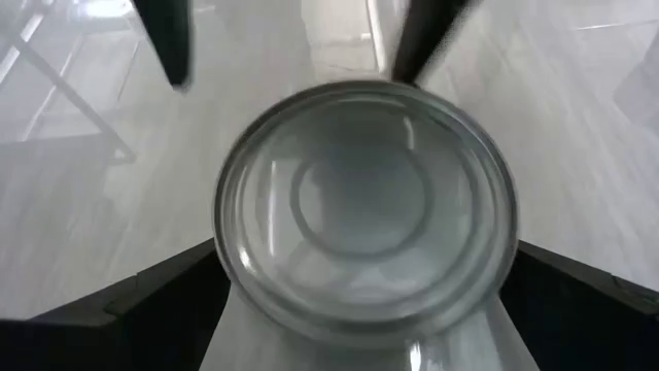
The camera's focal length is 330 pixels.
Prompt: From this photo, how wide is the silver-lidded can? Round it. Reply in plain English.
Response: The silver-lidded can is approximately 0.08 meters in width.

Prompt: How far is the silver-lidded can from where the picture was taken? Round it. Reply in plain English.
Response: The distance from the camera to the silver-lidded can is 0.09 meters.

